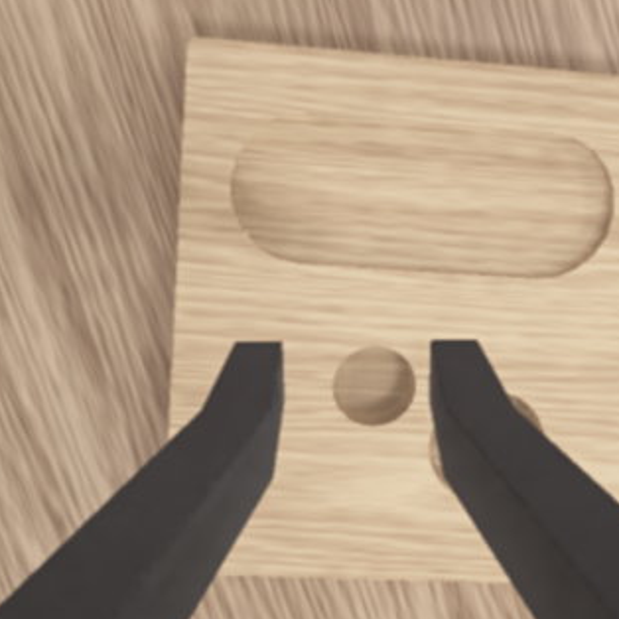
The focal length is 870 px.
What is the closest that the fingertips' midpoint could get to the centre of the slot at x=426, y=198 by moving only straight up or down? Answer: 1.2 inches.
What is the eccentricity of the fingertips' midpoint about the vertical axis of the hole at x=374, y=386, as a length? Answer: 1.1 inches.
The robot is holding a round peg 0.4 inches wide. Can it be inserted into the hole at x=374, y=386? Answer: Yes.
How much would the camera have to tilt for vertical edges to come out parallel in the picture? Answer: 75°.
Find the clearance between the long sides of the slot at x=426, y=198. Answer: 1.4 inches.
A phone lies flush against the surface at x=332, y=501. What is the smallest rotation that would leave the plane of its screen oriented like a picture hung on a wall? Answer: 90°.
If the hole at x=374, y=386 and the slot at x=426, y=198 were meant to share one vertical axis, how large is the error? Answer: 2.0 inches.
